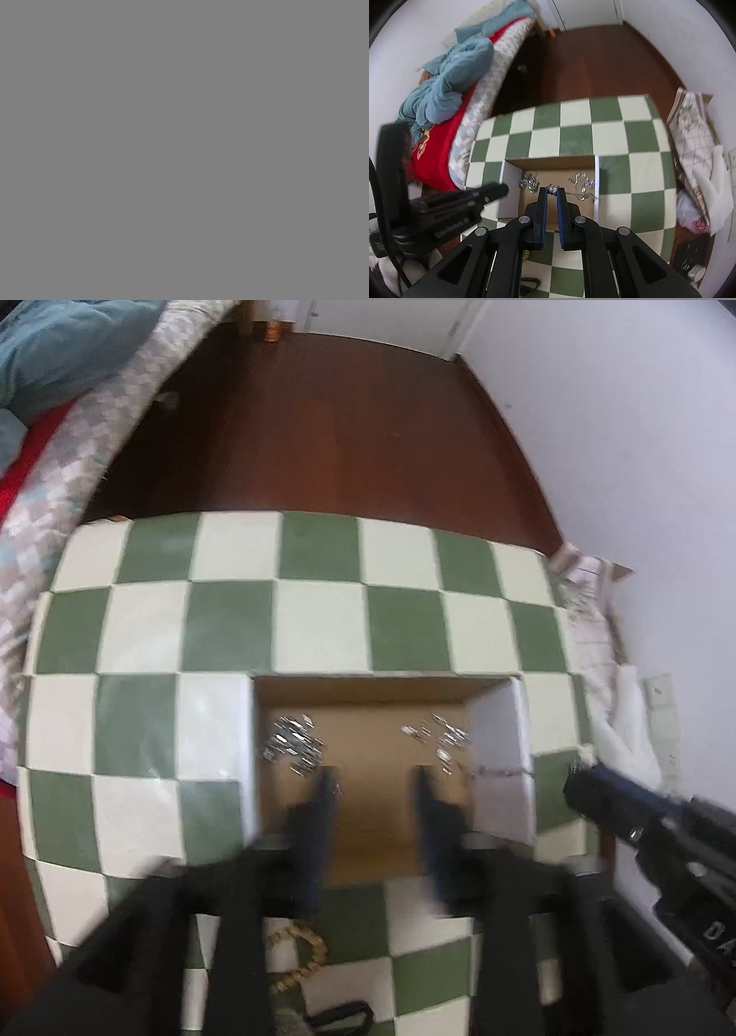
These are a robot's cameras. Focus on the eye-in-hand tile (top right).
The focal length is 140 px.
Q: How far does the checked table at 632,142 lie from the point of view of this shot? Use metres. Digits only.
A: 0.265
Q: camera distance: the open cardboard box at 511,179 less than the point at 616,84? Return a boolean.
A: true
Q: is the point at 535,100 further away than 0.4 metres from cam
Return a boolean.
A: true
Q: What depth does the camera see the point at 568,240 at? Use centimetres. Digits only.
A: 6.4
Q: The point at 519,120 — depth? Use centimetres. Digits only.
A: 39.4
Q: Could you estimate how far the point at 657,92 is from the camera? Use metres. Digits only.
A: 0.714
